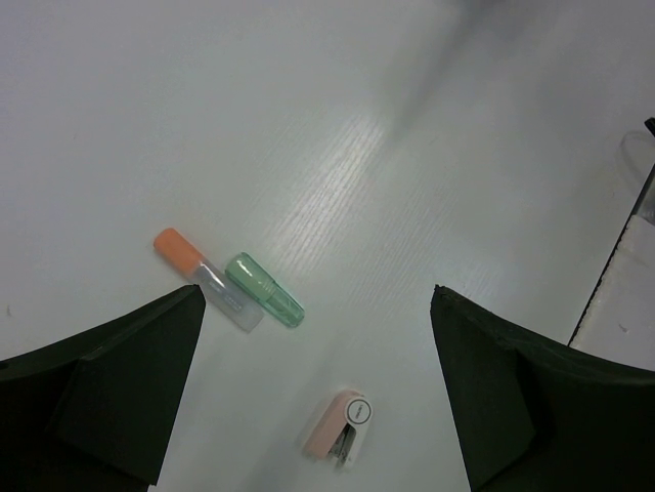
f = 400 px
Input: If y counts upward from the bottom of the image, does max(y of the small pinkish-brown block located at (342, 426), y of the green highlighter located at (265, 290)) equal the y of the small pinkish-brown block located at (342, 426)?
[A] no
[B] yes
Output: A
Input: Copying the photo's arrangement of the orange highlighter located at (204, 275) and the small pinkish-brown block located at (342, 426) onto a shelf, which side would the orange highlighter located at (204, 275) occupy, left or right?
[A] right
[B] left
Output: B
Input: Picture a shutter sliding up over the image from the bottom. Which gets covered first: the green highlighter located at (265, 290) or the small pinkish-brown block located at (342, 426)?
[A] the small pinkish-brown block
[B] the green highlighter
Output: A
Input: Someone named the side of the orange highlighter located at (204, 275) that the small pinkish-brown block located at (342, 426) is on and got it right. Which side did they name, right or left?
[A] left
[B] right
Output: B
